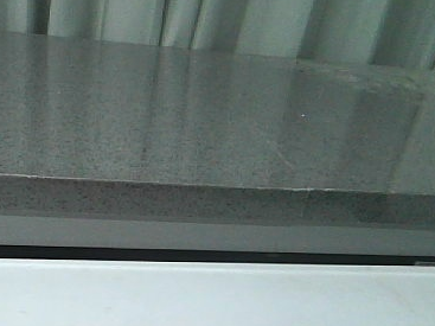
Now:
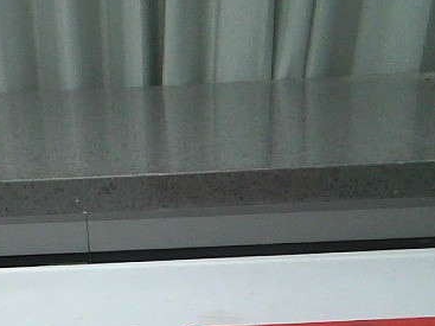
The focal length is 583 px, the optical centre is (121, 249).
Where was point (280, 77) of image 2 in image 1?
[167, 45]
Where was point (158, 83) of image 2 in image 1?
[43, 31]
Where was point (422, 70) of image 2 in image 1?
[299, 56]
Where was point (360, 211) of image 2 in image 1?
[219, 228]
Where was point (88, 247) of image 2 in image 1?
out of view
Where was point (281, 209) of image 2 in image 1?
[147, 219]
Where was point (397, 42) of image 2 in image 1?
[281, 26]
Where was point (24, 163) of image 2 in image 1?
out of view
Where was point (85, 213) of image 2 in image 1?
out of view
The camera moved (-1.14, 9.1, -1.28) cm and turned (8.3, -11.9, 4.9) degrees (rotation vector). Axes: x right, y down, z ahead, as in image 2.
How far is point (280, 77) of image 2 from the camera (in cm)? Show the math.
Match in image 1: (167, 45)
Lens distortion: small
Corrected for the turn = (167, 45) rotated by (-8.3, 11.9, -4.9) degrees = (274, 122)
Disparity in y = 122 - 77 = 45 px
Pixels from centre = 122 - 249 = -127 px
Depth = (focal length * move down - pixels from centre * move ahead) / disparity = (583 * 9.1 - (-127) * (-1.28)) / 45 = (5305.3 - 162.56) / 45 = 5142.74 / 45 = 114.3 cm
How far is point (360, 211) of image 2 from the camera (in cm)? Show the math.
Match in image 1: (219, 228)
Lens distortion: small
Corrected for the turn = (219, 228) rotated by (-8.3, 11.9, -4.9) degrees = (352, 300)
Disparity in y = 300 - 211 = 89 px
Pixels from centre = 300 - 249 = 51 px
Depth = (focal length * move down - pixels from centre * move ahead) / disparity = (583 * 9.1 - 51 * (-1.28)) / 89 = (5305.3 - (-65.28)) / 89 = 5370.58 / 89 = 60.3 cm
